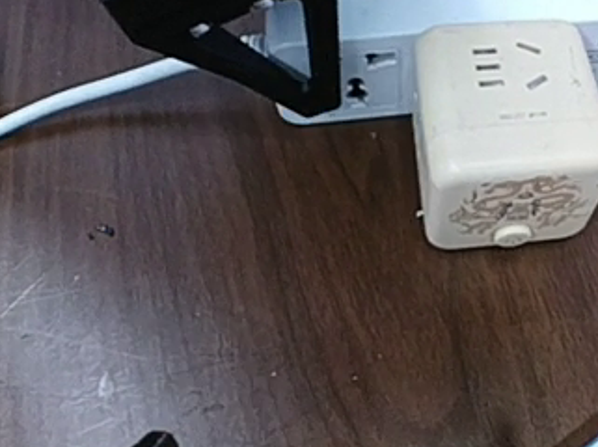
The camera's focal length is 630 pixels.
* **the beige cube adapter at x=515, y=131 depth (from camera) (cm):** 17
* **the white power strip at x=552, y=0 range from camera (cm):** 20
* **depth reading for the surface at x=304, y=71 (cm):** 22
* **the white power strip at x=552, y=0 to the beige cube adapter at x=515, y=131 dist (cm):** 7
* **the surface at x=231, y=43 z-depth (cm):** 19
